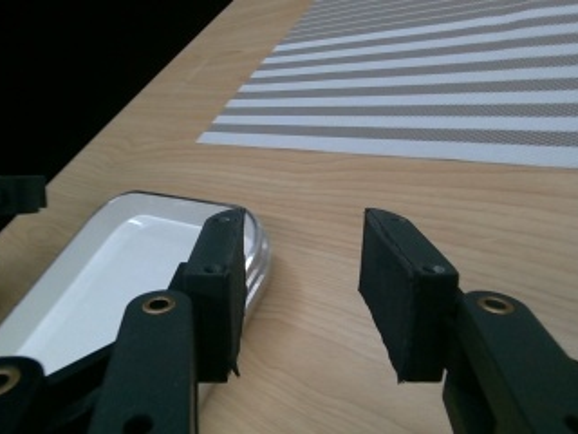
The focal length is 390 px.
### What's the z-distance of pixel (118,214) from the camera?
28 cm

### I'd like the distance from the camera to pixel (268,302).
21 cm

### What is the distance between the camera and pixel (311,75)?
34 cm

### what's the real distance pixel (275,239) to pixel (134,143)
24 cm

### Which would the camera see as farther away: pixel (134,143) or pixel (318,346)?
pixel (134,143)

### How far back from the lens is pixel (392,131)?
26 cm

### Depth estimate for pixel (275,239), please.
23 cm

